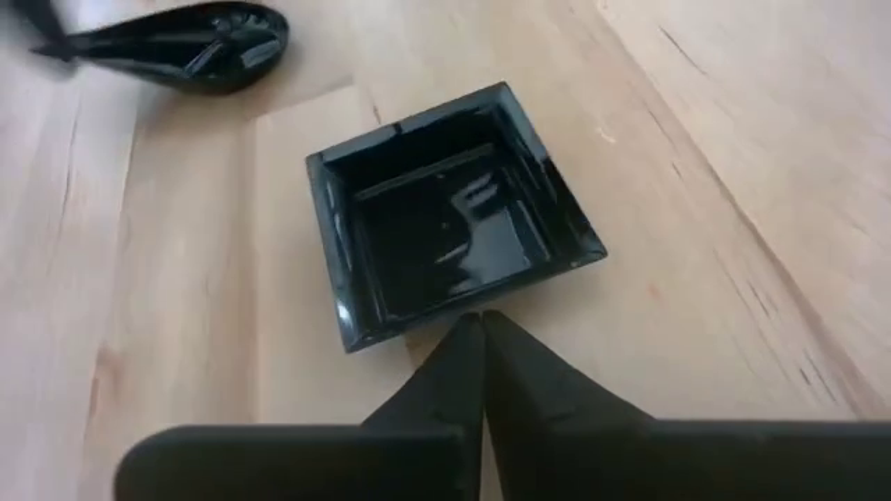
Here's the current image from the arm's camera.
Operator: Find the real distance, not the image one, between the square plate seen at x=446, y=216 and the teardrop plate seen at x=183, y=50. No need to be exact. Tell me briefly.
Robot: About 13 cm apart.
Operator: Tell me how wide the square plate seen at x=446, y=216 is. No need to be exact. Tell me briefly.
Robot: Close to 6 cm.
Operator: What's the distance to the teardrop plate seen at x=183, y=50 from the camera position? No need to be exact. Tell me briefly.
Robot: 17 cm or so.
